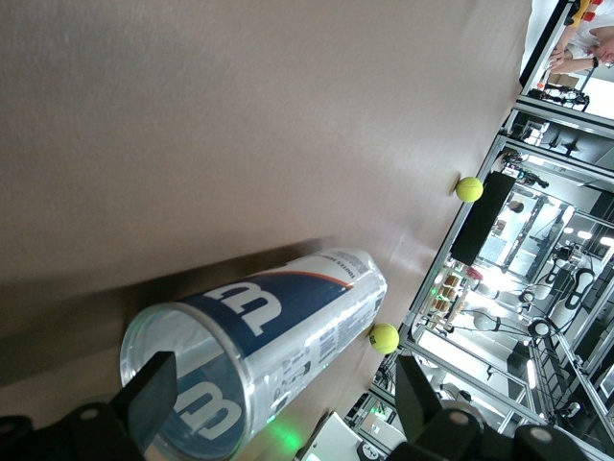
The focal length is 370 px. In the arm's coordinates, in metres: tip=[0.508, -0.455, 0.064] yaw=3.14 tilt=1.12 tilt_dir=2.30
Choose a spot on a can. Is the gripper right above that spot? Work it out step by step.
Can: pixel (278, 326)
Going straight down, the gripper lands at: (275, 367)
Error right in the image ~ 0.016 m
Error up in the image ~ 0.003 m
Image right, in the arm's axes = (cos(yaw), sin(yaw)) = (cos(3.14), sin(3.14)) = (-1.000, 0.002)
Image up, in the arm's axes = (-sin(yaw), cos(yaw)) = (-0.002, -1.000)
Move = error right * image right + error up * image up = 0.016 * (-1.000, 0.002) + 0.003 * (-0.002, -1.000) = (-0.016, -0.003) m
Target = tip + move = (0.508, -0.455) + (-0.016, -0.003) = (0.492, -0.458) m
Length of the move = sqrt((-0.016)**2 + (-0.003)**2) = 0.016 m
Lined up (within 0.02 m)? 0.016 < 0.02, so yes
